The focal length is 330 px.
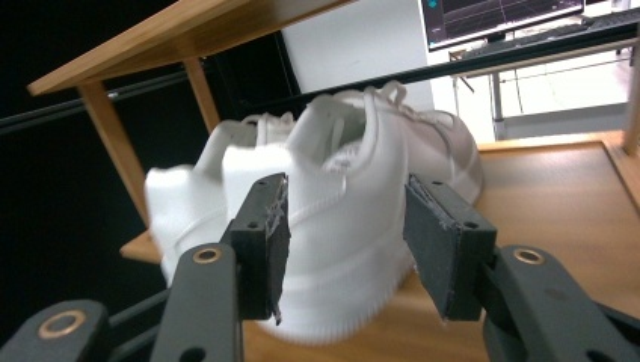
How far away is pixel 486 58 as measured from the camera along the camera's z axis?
3.157ft

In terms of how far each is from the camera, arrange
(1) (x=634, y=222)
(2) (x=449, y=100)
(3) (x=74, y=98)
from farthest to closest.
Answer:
(2) (x=449, y=100)
(3) (x=74, y=98)
(1) (x=634, y=222)

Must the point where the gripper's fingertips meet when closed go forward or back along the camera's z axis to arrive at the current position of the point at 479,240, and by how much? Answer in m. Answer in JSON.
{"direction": "back", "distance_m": 0.040}

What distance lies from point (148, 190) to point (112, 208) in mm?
1093

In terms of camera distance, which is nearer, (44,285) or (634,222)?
(634,222)

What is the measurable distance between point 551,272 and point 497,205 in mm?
202

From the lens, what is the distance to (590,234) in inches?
7.62

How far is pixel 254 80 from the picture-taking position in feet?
5.302

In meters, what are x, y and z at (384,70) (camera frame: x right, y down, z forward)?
(0.334, -0.569, 1.666)

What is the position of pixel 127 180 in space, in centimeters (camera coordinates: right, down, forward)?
(-21.2, -0.2, 36.1)

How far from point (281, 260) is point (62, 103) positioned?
121.0 cm

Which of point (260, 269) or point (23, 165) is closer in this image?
point (260, 269)

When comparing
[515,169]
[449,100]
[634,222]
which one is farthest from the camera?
[449,100]

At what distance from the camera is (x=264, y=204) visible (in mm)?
86

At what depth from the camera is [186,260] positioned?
6.8 centimetres

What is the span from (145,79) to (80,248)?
2.074ft

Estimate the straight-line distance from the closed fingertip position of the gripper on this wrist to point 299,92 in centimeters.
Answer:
186.6

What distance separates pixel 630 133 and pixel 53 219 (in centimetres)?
128.2

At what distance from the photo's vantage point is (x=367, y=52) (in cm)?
166.2

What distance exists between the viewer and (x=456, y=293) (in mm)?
77

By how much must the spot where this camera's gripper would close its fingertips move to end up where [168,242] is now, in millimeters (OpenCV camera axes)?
(-104, 30, 94)

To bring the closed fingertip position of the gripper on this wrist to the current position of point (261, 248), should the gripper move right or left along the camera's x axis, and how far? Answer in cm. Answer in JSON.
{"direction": "left", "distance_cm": 2.2}

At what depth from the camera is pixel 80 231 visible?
1041 millimetres

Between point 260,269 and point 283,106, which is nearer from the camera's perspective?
point 260,269

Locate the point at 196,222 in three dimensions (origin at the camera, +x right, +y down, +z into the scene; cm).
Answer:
(-7.3, 2.5, 19.7)

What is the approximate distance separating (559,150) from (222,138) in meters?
0.295

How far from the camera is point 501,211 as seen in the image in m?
0.237
